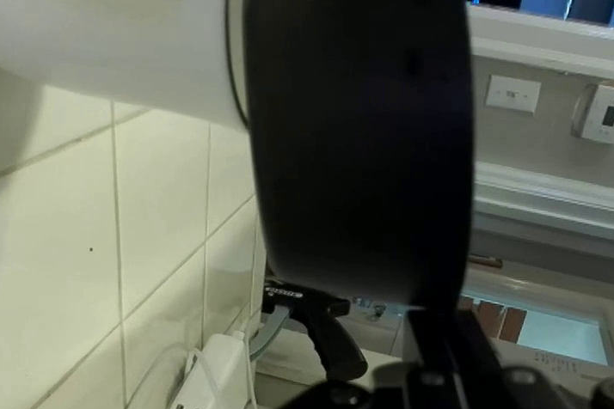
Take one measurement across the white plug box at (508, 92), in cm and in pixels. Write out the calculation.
True span: about 11.4 cm
Opposite edges: (488, 89), (538, 98)
Span in pixels = sqrt((538 - 488)^2 + (98 - 89)^2) = 51 px
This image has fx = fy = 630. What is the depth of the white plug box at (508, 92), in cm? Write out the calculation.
Distance = focal length * true span / span in pixels = 630 * 11.4 / 51 = 140.8 cm
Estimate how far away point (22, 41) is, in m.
0.172
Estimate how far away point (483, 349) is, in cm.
14.2
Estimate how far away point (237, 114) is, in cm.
17.2
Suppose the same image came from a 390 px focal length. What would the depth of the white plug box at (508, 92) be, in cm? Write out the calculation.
Distance = focal length * true span / span in pixels = 390 * 11.4 / 51 = 87.2 cm
